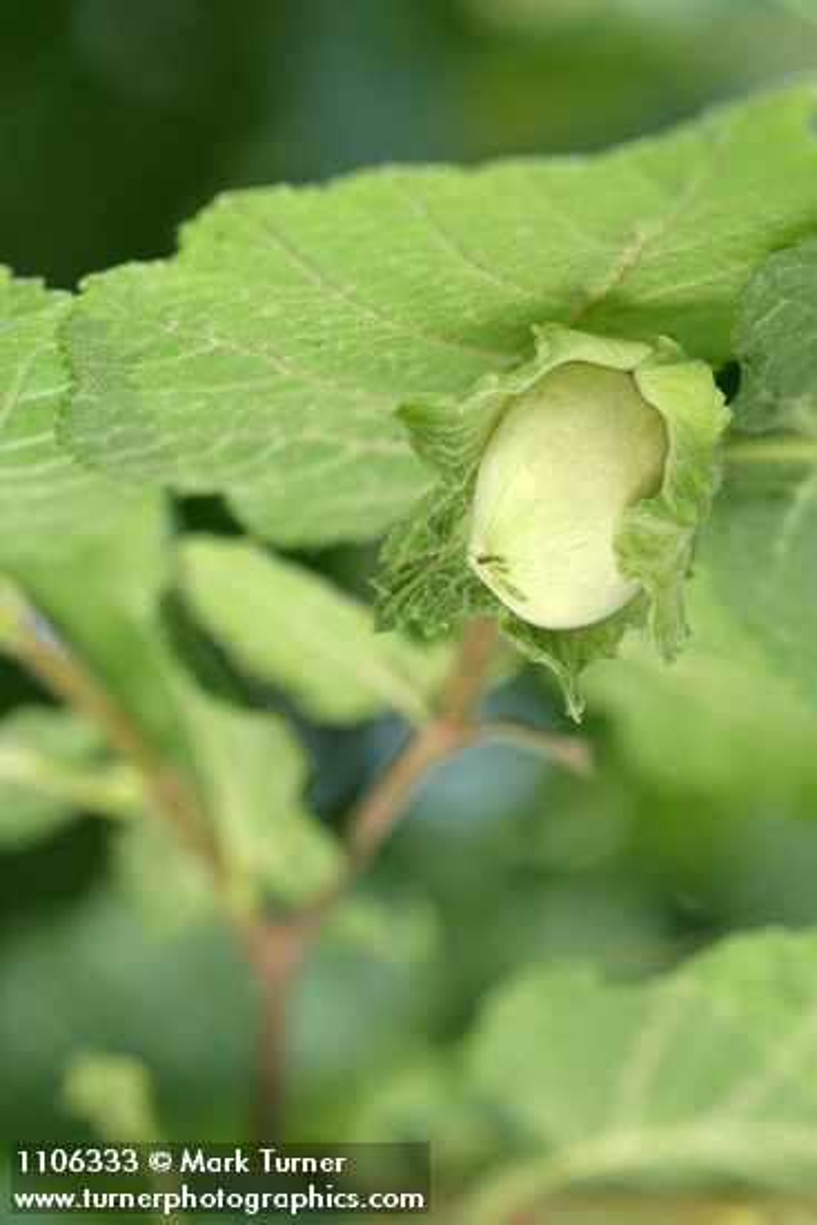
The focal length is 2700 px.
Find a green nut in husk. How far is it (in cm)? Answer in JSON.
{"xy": [562, 497], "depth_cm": 18.6}
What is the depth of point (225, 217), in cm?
19.0
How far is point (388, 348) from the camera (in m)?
0.199
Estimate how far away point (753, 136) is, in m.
0.177
